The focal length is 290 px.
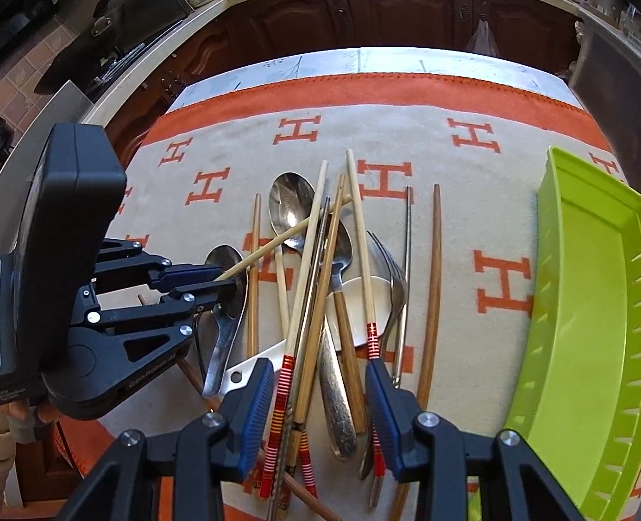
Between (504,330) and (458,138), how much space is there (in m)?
0.175

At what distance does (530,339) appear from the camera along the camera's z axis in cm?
14.0

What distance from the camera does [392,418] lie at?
0.256ft

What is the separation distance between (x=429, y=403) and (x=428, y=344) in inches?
1.44

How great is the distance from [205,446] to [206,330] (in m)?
0.154

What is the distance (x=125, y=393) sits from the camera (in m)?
0.094

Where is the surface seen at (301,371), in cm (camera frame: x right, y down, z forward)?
(-1.1, 6.4, 15.5)

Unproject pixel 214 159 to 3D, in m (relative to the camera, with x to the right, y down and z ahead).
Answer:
(-0.118, -0.115, 0.288)

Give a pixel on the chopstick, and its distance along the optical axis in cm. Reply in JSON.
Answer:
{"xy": [278, 250], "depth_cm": 21.2}

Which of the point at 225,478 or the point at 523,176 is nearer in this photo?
the point at 225,478

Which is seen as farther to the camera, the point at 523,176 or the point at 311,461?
the point at 523,176

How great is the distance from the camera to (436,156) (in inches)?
8.66

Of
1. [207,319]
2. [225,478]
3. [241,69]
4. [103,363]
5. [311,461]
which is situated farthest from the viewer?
[241,69]

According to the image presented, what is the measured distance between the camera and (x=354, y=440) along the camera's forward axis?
0.138 meters

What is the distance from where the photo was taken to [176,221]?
0.263 m

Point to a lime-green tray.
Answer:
(597, 343)

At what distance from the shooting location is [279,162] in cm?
25.7

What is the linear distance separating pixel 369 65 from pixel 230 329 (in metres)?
0.363

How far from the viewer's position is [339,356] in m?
0.165
